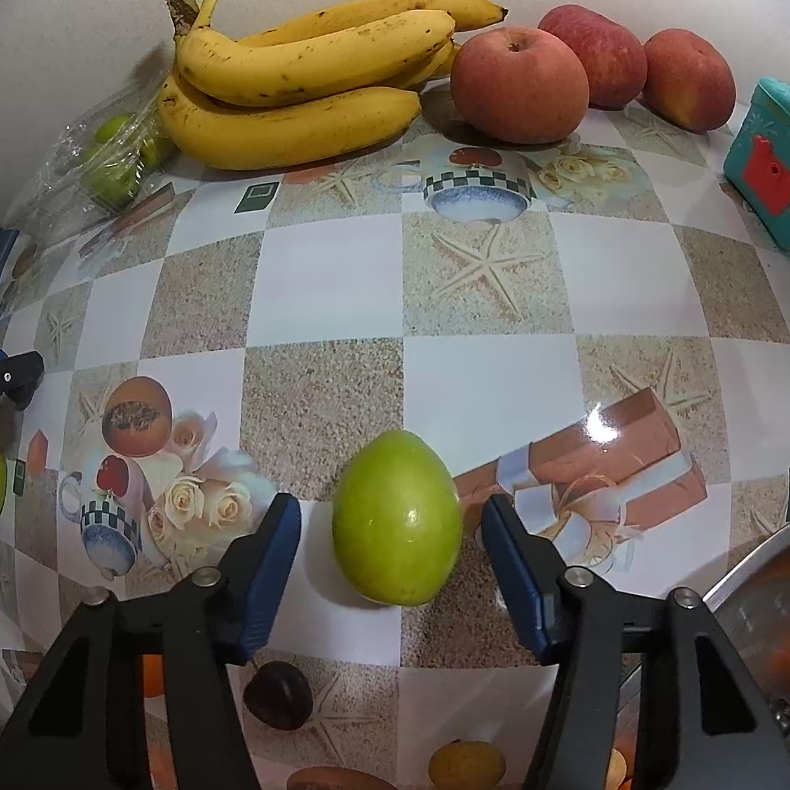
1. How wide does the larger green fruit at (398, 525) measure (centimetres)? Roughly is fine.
4 centimetres
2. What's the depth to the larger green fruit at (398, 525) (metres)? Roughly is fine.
0.10 metres
